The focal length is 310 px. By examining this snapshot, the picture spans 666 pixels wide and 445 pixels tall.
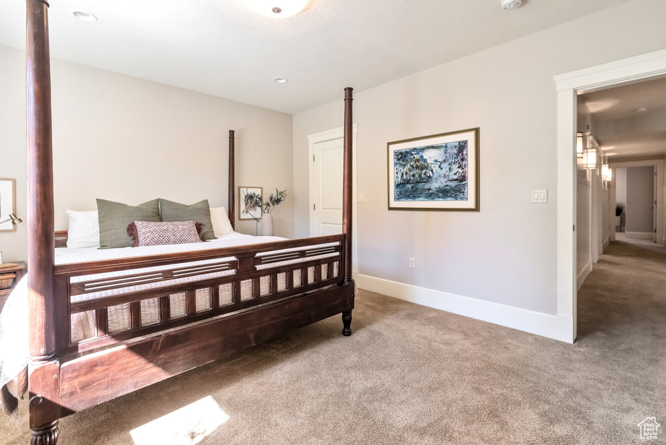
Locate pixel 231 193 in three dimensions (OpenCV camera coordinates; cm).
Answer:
(-135, -38, 413)

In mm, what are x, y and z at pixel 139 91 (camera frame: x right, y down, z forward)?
(-2118, -1431, 3414)

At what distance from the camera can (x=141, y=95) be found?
3428 millimetres

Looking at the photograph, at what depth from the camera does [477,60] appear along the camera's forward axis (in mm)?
2914

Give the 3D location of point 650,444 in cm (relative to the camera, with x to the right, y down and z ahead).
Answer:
(141, 98, 138)

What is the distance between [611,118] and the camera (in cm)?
484

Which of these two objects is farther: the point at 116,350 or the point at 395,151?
the point at 395,151

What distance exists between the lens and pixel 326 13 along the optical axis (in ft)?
7.47

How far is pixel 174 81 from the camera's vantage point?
3.50 meters

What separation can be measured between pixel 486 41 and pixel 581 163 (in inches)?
86.4

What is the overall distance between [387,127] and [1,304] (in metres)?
3.81

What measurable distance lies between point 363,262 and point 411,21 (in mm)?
2656

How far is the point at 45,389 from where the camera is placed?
125 centimetres

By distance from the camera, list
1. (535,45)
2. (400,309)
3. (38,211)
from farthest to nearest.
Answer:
1. (400,309)
2. (535,45)
3. (38,211)

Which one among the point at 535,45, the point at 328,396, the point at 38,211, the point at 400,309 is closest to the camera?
the point at 38,211

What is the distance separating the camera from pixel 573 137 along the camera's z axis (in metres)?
2.42

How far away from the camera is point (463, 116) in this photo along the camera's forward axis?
9.95 feet

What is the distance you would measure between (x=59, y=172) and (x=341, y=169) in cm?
301

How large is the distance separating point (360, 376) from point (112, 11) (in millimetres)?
3046

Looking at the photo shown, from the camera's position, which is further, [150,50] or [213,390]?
[150,50]

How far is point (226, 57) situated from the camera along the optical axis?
2922 mm

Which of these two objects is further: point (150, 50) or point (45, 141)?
point (150, 50)

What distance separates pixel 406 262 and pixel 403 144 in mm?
1330
